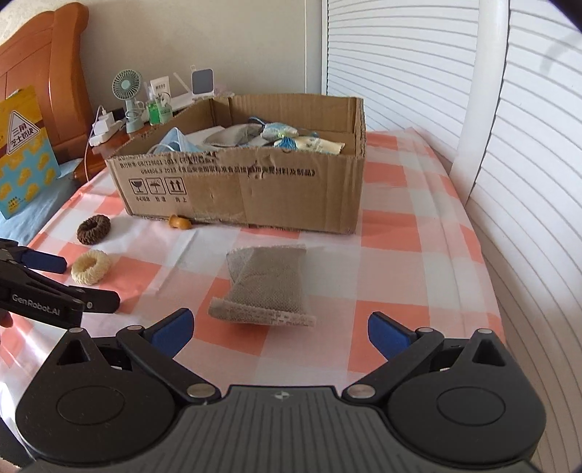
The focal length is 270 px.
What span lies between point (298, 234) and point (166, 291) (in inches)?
4.95

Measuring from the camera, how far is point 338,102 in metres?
0.37

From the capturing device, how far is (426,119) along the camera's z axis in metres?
0.41

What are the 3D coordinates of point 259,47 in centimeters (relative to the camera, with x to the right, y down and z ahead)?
(-8.0, -73.2, 78.3)

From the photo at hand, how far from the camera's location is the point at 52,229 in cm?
28.0

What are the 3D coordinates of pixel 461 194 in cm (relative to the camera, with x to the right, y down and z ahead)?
(25.8, -7.9, 32.2)

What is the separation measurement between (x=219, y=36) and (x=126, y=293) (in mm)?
954

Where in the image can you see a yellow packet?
[22, 152]

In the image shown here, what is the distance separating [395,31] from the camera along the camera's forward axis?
392 millimetres

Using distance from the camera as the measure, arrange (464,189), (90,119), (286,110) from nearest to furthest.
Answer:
1. (464,189)
2. (286,110)
3. (90,119)

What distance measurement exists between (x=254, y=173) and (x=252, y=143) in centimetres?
16.8

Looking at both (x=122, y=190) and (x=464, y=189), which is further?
(x=464, y=189)

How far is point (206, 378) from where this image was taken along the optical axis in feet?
0.50

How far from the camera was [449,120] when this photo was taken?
34.8 cm

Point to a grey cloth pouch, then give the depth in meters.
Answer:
[267, 288], 0.169 meters

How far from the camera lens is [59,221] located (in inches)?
11.42

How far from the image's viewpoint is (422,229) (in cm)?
23.8

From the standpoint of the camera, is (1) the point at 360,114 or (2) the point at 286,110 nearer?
(1) the point at 360,114

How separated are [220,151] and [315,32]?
91.0 centimetres
